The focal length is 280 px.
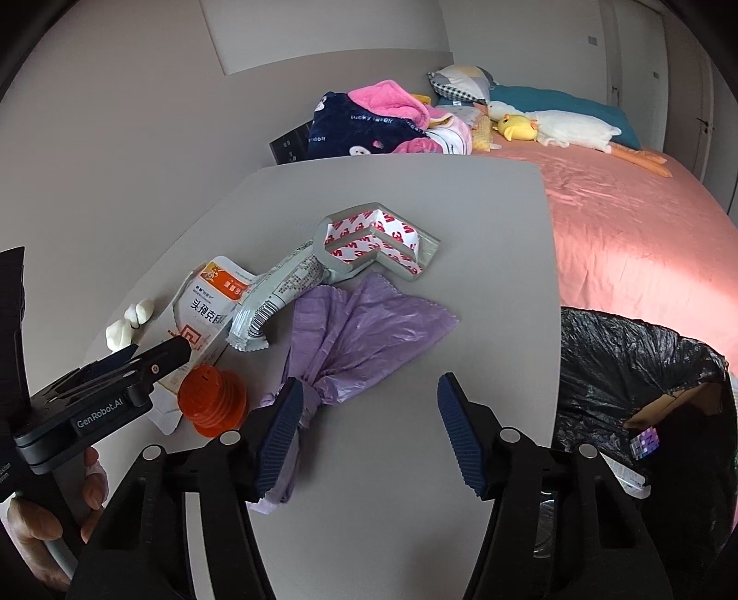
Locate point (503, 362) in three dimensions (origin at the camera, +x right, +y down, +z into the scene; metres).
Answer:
(0.074, 0.029, 0.144)

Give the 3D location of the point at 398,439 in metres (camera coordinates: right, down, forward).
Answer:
(0.014, 0.064, 0.130)

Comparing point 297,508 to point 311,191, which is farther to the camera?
point 311,191

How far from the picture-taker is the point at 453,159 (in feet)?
1.05

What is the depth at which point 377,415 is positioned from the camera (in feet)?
0.46

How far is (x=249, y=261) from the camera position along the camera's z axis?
261 mm

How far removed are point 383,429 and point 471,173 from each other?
28.9cm

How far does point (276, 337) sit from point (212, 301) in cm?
7.1

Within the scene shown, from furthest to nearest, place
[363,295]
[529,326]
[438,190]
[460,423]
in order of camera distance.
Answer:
[438,190] > [363,295] > [529,326] > [460,423]

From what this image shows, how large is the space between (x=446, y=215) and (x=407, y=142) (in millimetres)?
300

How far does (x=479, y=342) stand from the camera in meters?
0.15

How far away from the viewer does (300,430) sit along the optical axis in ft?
0.47

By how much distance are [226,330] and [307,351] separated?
71 mm

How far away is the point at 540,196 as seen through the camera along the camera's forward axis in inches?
9.41

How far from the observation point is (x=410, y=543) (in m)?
0.10

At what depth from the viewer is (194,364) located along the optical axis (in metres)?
0.16

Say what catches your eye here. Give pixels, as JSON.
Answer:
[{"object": "pink sheet", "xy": [622, 230]}, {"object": "black liner", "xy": [622, 359]}]
